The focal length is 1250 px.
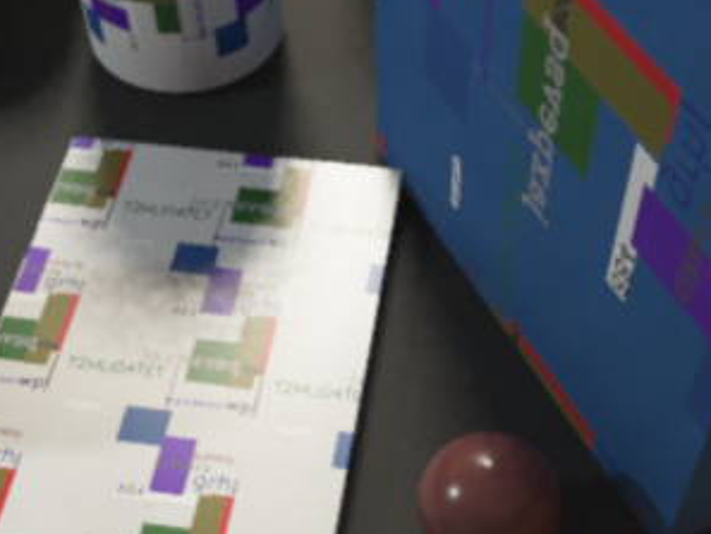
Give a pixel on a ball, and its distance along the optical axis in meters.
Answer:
(489,504), 0.376 meters

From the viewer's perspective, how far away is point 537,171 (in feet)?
1.29

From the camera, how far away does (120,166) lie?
51.4 centimetres

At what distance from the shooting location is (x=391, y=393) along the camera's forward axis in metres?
0.45

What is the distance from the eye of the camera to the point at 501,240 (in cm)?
44.1

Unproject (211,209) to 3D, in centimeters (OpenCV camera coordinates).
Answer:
(-5.7, -2.3, 49.8)

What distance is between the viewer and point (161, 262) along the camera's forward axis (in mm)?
481

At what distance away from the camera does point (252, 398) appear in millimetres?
441

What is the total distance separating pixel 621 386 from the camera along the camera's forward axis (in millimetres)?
394

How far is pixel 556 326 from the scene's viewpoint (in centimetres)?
42.4

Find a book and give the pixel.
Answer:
(168, 398)
